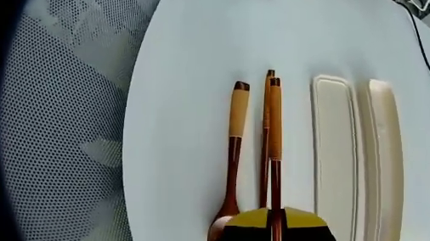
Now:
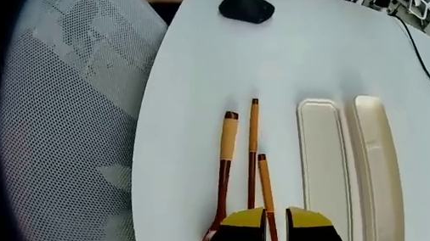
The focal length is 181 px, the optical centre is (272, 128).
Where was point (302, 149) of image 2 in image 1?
[316, 128]
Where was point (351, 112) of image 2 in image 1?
[363, 94]
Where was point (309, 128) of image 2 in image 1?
[323, 106]
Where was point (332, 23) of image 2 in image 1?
[344, 1]
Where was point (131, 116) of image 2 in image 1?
[121, 87]
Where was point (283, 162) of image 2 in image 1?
[296, 140]
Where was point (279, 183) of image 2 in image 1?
[291, 163]
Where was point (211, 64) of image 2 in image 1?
[217, 29]
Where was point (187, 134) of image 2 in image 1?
[190, 106]
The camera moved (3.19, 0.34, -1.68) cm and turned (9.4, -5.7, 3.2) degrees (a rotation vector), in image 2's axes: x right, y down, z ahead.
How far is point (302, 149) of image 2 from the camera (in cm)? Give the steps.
Match in image 1: (316, 128)
Lens distortion: small
Without the rotation = (316, 128) rotated by (-9.4, 5.7, -3.2) degrees = (337, 155)
Shift in x = 337 - 302 = 35 px
Pixels from centre = 337 - 272 = 65 px
Depth = (focal length × move right - pixels from centre × move ahead) / shift = (181 × 3.19 - 65 × (-1.68)) / 35 = (577.39 - (-109.2)) / 35 = 686.59 / 35 = 19.6 cm
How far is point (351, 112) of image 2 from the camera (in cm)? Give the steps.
Match in image 1: (363, 94)
Lens distortion: too large to triangulate
Depth ≈ 21.8 cm
